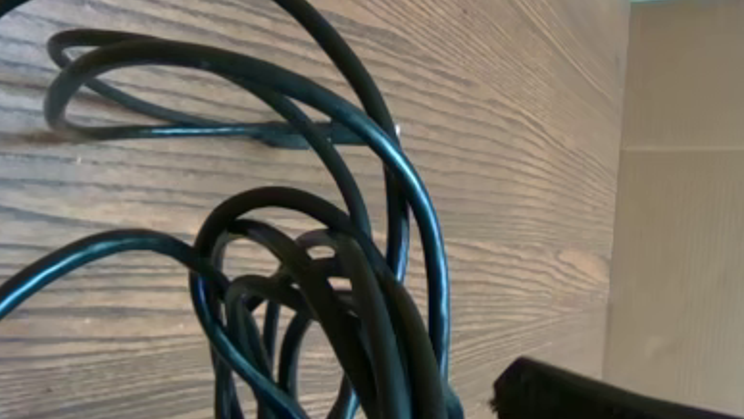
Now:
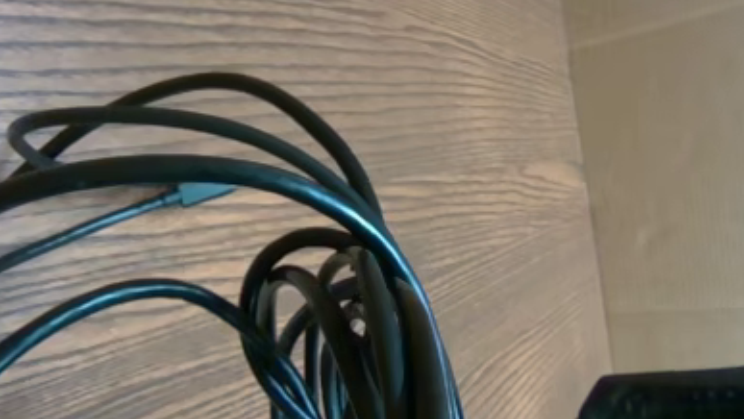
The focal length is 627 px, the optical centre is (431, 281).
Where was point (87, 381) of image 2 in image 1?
[144, 368]
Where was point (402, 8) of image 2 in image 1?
[490, 83]
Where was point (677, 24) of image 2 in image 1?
[729, 152]
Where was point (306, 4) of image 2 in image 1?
[412, 62]
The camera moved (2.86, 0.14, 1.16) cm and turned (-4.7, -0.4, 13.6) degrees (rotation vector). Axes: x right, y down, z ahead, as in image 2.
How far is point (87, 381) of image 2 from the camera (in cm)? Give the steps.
Same point in image 1: (144, 368)
Lens distortion: small
Corrected for the turn = (144, 368) rotated by (4.7, 0.4, -13.6) degrees = (175, 380)
Parallax in x = 175 − 87 = 88 px
Pixels from centre = 175 − 431 = -256 px
Depth = (focal length × move right − pixels from centre × move ahead) / parallax = (627 × 2.86 − (-256) × 1.16) / 88 = (1793.22 − (-296.96)) / 88 = 2090.18 / 88 = 23.8 cm
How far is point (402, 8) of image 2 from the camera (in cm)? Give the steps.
Same point in image 1: (490, 83)
Lens distortion: small
Corrected for the turn = (490, 83) rotated by (4.7, 0.4, -13.6) degrees = (440, 16)
Parallax in x = 440 − 402 = 38 px
Pixels from centre = 440 − 431 = 9 px
Depth = (focal length × move right − pixels from centre × move ahead) / parallax = (627 × 2.86 − 9 × 1.16) / 38 = (1793.22 − 10.44) / 38 = 1782.78 / 38 = 46.9 cm
